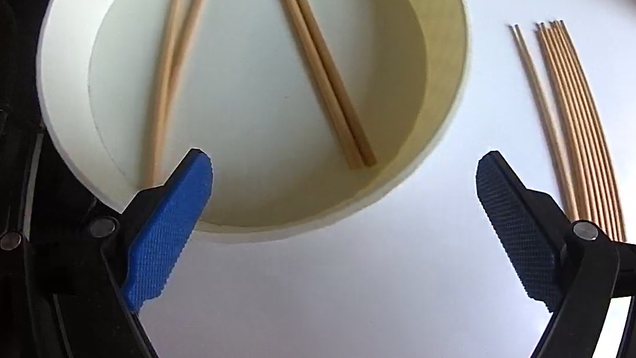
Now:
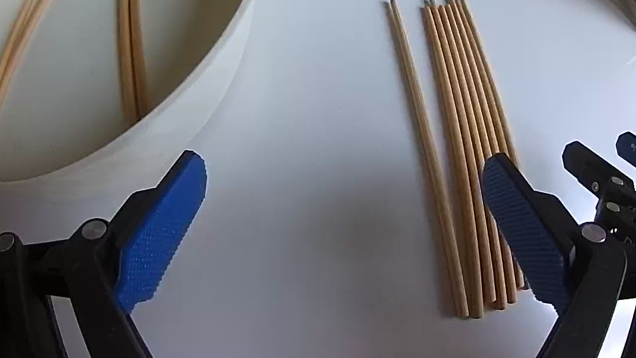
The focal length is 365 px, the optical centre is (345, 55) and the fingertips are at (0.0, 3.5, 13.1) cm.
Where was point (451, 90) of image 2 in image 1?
[567, 105]
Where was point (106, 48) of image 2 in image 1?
[294, 72]
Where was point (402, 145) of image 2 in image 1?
[540, 150]
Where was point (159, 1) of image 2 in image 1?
[338, 25]
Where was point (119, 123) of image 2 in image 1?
[340, 161]
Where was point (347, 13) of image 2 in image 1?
[484, 36]
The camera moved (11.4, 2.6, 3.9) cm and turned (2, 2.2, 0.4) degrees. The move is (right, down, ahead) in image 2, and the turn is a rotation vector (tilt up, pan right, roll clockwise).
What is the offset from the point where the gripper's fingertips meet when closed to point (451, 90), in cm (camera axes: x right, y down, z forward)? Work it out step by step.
Match in image 1: (567, 105)
Lens distortion: too large to triangulate
Depth ≈ 25.3 cm
Right of the camera ≈ 7.7 cm
Down from the camera ≈ 2.5 cm
Offset = (right, down, depth) - fingertips = (7.7, 2.5, 25.3) - (0.0, 3.5, 13.1) = (7.7, -1.0, 12.2) cm
Between the fingers? no
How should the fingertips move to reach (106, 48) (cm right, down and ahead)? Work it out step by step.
Match in image 1: (294, 72)
Lens distortion: too large to triangulate
Depth ≈ 20.4 cm
Right of the camera ≈ -15.8 cm
Down from the camera ≈ -0.5 cm
Offset = (right, down, depth) - fingertips = (-15.8, -0.5, 20.4) - (0.0, 3.5, 13.1) = (-15.8, -4.0, 7.3) cm
Between the fingers? no
